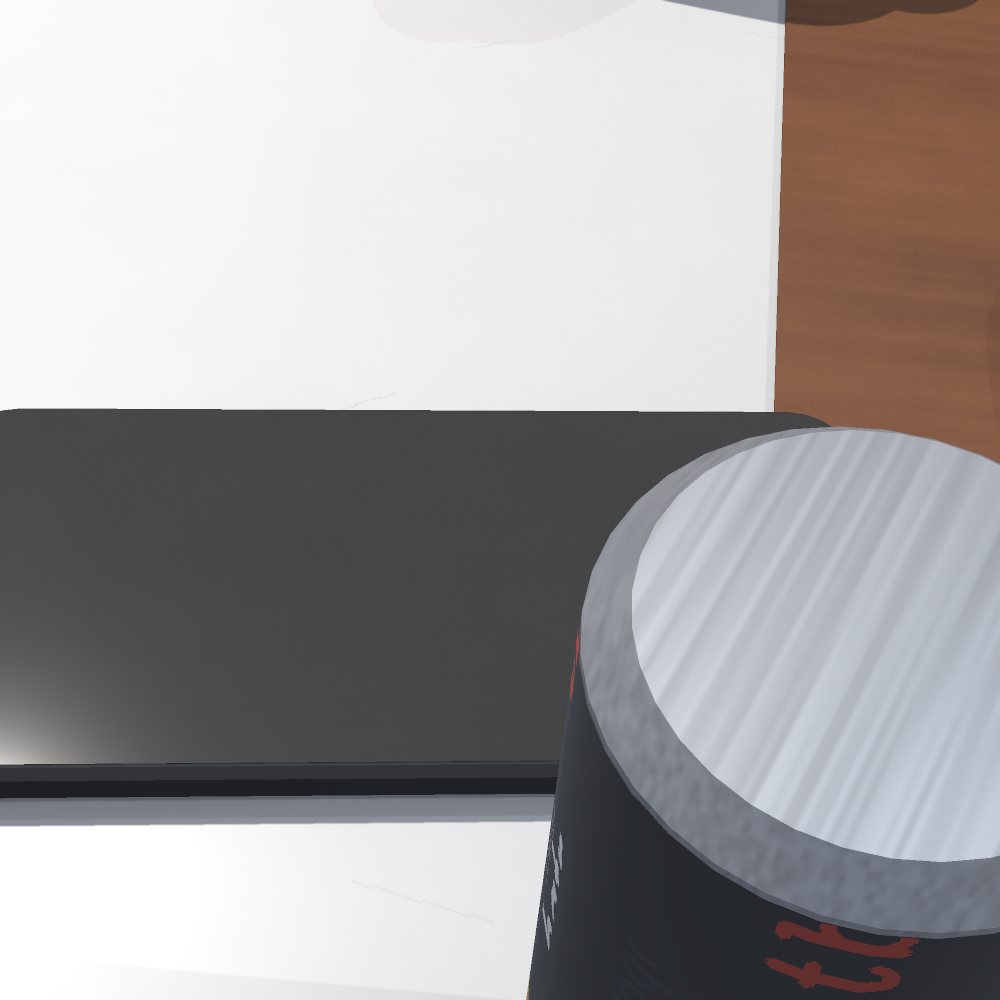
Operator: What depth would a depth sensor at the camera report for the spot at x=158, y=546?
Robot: Roughly 12.7 inches
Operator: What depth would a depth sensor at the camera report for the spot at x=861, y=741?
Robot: Roughly 6.1 inches
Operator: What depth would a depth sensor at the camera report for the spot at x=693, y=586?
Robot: Roughly 6.5 inches
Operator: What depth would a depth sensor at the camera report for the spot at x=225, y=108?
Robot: Roughly 16.2 inches
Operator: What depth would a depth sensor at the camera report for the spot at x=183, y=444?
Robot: Roughly 13.3 inches
